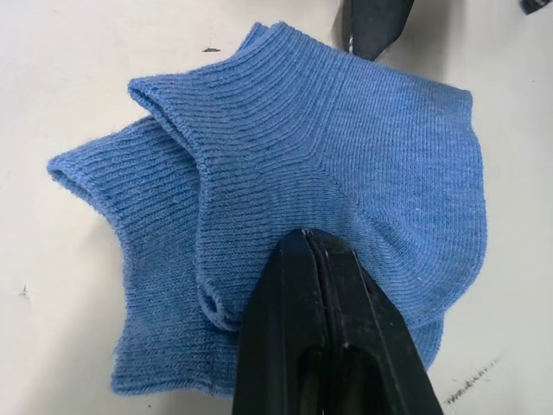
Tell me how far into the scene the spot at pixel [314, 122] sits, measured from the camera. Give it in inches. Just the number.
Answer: 4.3
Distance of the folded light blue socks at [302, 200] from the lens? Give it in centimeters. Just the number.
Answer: 9.5
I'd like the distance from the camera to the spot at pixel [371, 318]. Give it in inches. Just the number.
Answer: 2.4
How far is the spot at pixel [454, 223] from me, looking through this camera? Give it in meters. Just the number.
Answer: 0.105
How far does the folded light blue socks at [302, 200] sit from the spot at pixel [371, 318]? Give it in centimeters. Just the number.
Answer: 4.1
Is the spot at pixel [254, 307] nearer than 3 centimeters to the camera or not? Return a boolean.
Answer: false
